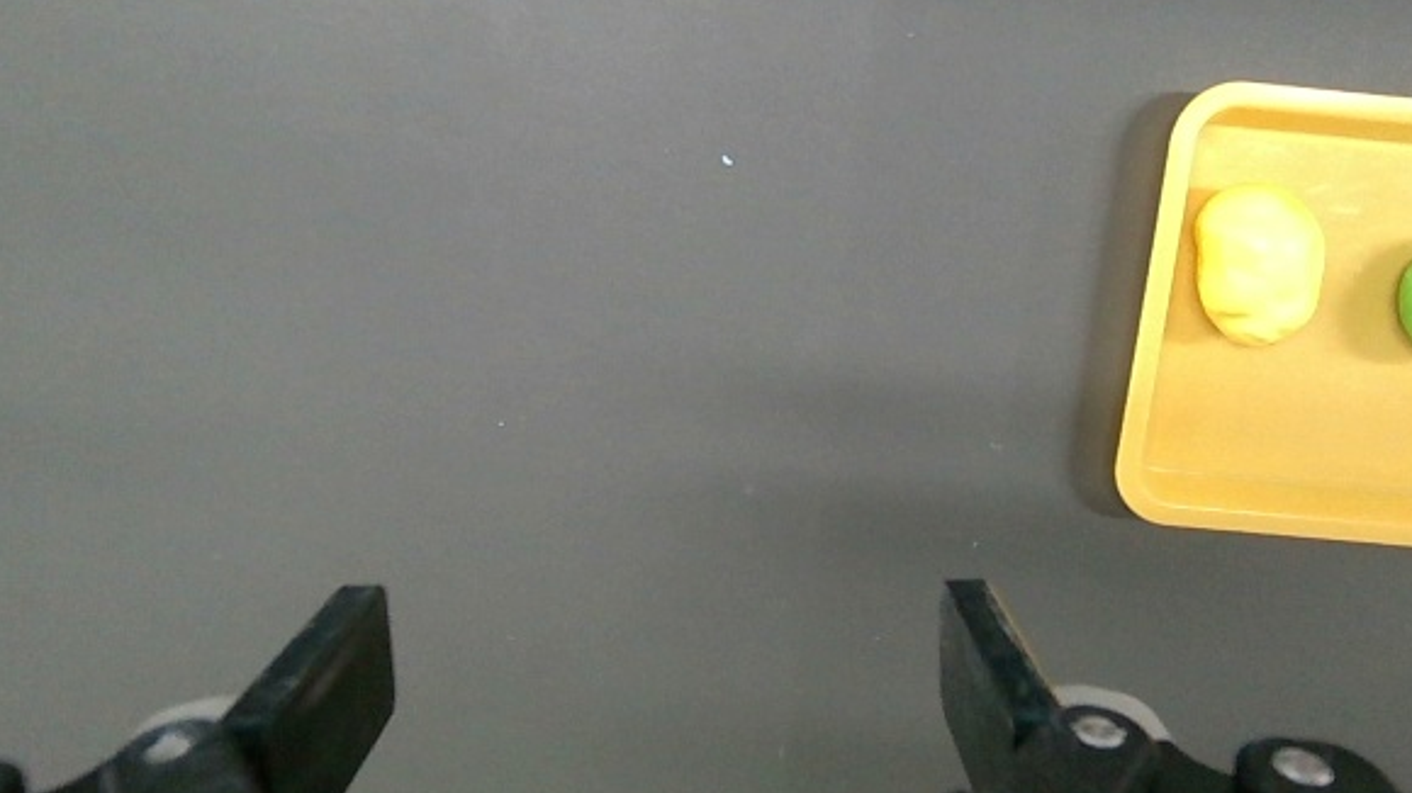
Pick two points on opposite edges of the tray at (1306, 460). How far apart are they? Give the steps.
Physical size ≈ 26.4 cm
Edge pixels: (1304, 537), (1343, 94)
Size in pixels = √((1343 − 1304)² + (537 − 94)²) = 445 px
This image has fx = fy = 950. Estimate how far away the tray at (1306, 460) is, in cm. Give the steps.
Distance from the camera = focal length × physical size / size in pixels = 950 × 26.4 / 445 = 56.4 cm
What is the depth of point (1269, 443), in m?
0.584
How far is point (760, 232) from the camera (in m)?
0.570
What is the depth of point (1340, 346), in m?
0.573
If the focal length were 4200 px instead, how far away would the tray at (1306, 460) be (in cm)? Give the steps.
Distance from the camera = focal length × physical size / size in pixels = 4200 × 26.4 / 445 = 249.2 cm
